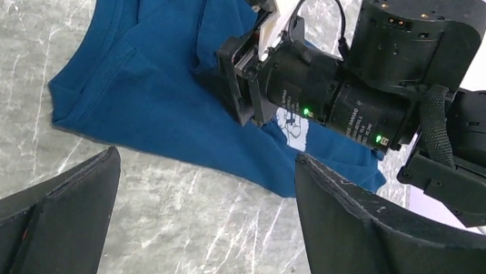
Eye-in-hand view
- The blue shirt at (x=127, y=91) left or right of gripper?
- left
- On which side of the marble at (x=204, y=253) do the gripper's jaws appear in the photo, left or right?
- right
- The marble at (x=204, y=253) doesn't move. Which direction in the frame, up or down, does the blue shirt at (x=127, y=91) have to travel to reach it?
- down
